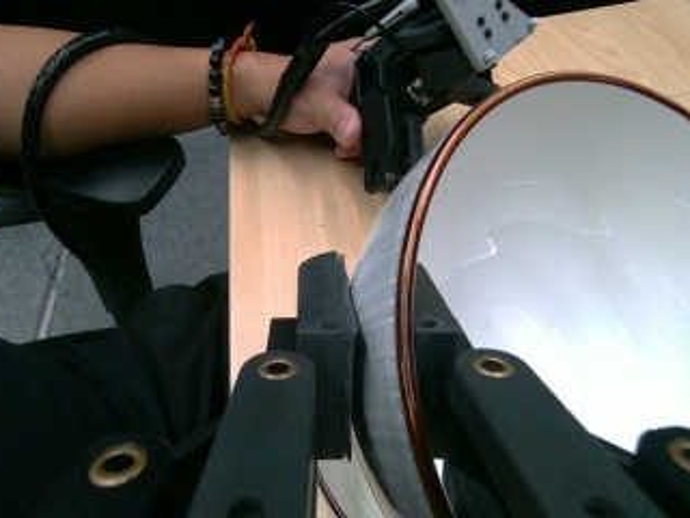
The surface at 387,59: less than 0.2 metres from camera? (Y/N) N
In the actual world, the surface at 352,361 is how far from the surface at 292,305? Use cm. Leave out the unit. 21.2
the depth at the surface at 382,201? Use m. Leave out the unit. 0.338
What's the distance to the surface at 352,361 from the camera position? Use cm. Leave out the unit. 7.9
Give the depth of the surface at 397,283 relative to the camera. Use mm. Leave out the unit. 81
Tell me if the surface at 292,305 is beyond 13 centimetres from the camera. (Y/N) Y
